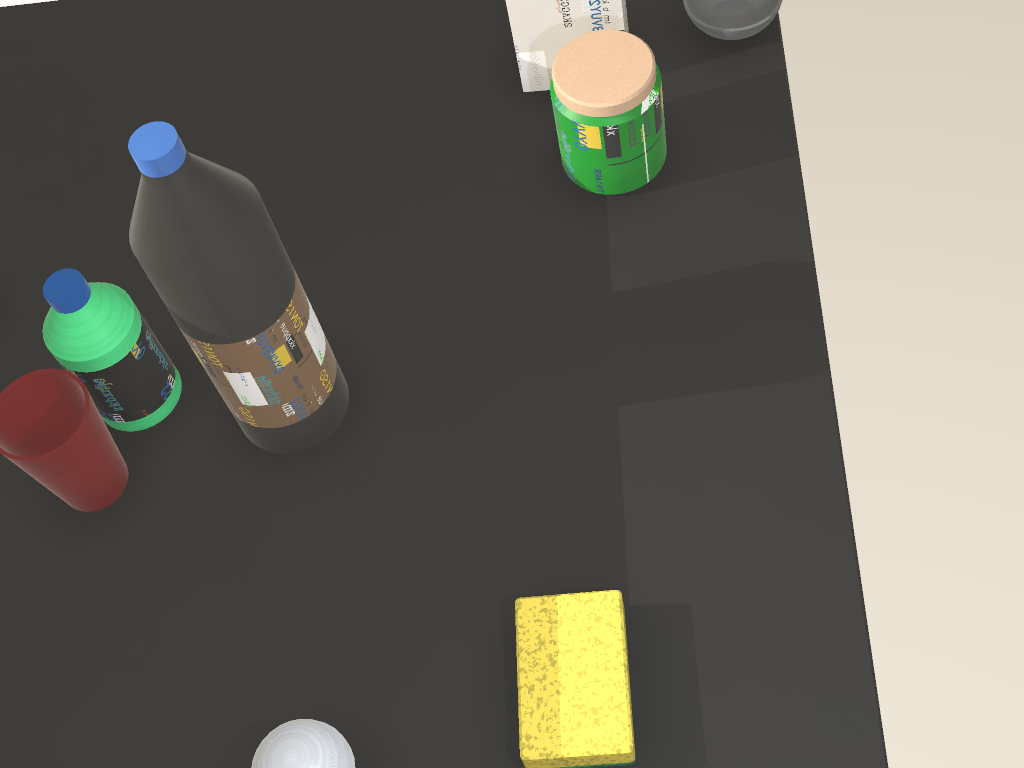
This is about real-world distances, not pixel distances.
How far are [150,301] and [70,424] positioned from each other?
0.147m

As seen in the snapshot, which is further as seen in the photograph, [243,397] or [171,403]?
[171,403]

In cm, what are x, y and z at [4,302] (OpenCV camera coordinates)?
(-42.5, -6.8, 121.2)

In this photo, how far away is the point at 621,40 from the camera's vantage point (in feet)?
3.668

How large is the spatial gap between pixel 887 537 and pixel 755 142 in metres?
0.764

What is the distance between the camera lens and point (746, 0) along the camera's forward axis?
1.264 meters

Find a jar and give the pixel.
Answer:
(609,111)

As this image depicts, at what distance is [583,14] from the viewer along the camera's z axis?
1.170 metres

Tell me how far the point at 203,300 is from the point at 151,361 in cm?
18.4

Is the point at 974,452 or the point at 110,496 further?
the point at 974,452

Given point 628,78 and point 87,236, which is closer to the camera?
point 628,78

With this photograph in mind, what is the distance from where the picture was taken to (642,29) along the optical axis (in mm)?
1269

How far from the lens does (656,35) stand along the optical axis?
1263mm

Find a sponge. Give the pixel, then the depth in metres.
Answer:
(574, 681), 0.941 metres

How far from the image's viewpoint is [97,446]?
103.9 centimetres

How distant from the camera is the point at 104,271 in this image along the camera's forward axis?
1.214 metres

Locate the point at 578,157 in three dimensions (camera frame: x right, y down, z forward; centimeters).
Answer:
(5.3, -18.0, 114.7)

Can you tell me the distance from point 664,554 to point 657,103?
35.2 cm

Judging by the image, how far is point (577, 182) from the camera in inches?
46.43
